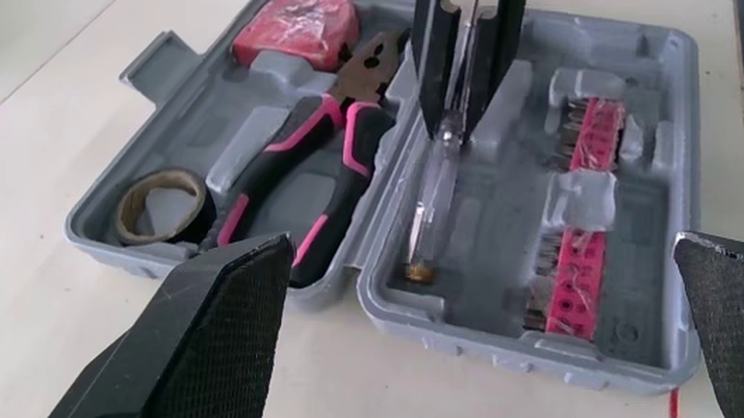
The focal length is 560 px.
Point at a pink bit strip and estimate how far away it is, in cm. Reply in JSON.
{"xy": [581, 256], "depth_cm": 21.3}
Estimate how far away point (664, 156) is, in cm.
24.5
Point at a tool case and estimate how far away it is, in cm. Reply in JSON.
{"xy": [218, 109], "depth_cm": 28.4}
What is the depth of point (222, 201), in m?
0.24
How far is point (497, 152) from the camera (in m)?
0.26
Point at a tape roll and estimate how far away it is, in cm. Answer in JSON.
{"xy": [194, 225], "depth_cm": 23.4}
